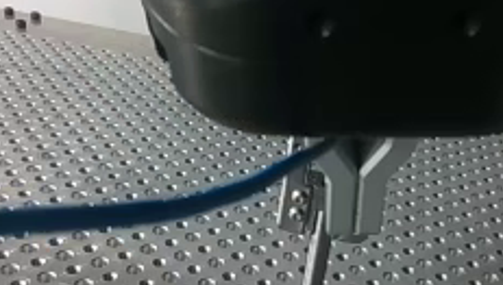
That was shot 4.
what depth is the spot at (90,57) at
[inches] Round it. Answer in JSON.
{"answer_in": 25}
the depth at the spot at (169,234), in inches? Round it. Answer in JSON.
{"answer_in": 16}
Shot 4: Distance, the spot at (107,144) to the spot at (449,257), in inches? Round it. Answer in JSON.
{"answer_in": 10}
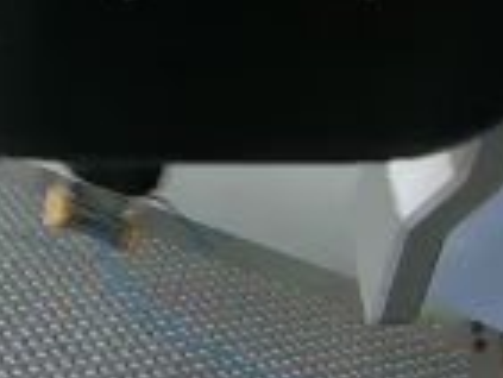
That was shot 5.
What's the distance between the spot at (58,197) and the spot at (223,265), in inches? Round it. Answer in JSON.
{"answer_in": 12}
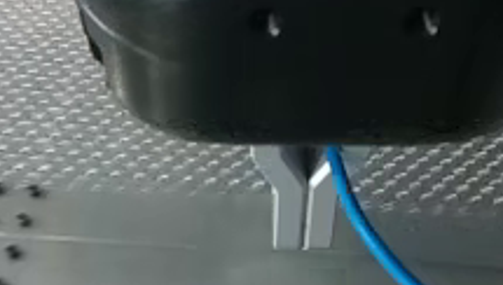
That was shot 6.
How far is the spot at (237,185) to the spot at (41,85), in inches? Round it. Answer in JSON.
{"answer_in": 9}
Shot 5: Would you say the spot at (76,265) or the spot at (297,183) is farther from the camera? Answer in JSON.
{"answer": "spot at (297,183)"}
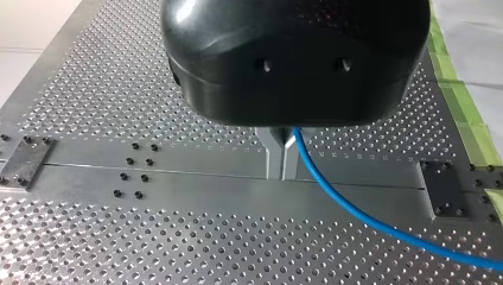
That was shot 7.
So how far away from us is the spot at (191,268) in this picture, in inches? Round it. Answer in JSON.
{"answer_in": 18}
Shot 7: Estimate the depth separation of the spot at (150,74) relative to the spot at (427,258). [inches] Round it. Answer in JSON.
{"answer_in": 9}
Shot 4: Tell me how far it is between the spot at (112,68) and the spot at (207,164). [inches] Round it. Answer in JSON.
{"answer_in": 8}
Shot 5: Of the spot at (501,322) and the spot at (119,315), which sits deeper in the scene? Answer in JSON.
{"answer": "spot at (501,322)"}
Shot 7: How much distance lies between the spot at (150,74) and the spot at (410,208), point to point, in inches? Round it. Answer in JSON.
{"answer_in": 20}
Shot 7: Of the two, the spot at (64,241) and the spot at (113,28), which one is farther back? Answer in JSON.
{"answer": "spot at (113,28)"}
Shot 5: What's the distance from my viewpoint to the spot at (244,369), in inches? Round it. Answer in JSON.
{"answer_in": 35}
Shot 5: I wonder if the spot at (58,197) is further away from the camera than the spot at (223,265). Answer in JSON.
{"answer": false}
